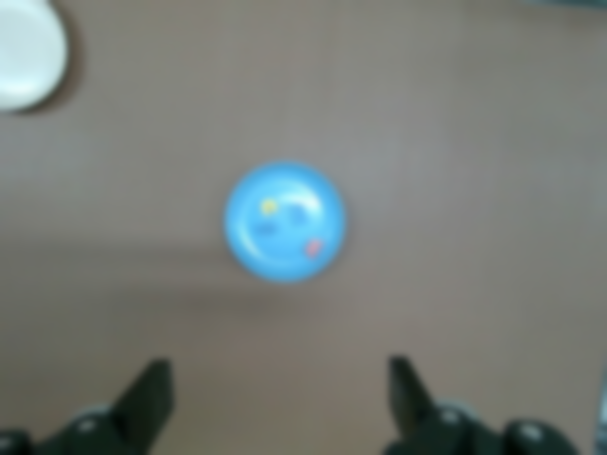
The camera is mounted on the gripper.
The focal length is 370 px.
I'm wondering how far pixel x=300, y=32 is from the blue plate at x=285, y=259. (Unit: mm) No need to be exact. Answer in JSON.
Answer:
{"answer_mm": 383}
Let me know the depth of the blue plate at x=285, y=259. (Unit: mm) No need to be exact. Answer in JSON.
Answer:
{"answer_mm": 633}
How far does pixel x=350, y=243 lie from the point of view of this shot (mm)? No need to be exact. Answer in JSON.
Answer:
{"answer_mm": 640}
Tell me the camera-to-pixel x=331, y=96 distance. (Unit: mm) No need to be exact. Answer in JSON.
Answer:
{"answer_mm": 621}
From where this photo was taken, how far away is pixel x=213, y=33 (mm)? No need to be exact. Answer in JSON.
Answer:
{"answer_mm": 607}
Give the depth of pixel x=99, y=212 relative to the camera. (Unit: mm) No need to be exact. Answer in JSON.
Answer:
{"answer_mm": 624}
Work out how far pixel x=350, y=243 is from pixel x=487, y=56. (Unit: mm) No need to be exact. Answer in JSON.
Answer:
{"answer_mm": 396}
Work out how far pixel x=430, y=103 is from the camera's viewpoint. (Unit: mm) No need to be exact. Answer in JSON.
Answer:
{"answer_mm": 626}
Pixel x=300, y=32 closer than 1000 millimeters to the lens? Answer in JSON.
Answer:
{"answer": true}
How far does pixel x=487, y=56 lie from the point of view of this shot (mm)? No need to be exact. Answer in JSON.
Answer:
{"answer_mm": 623}
